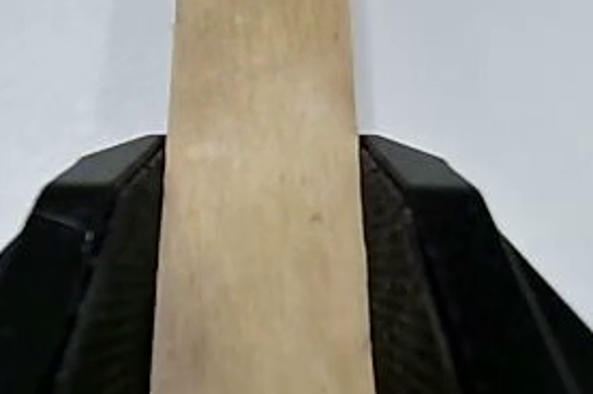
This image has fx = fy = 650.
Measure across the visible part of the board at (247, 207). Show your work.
True size ≈ 2.6 cm
Edges: (163, 207), (360, 207)
Size in pixels = 360 - 163 = 197 px
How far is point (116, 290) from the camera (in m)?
0.069
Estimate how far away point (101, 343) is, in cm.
6.5
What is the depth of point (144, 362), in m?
0.078
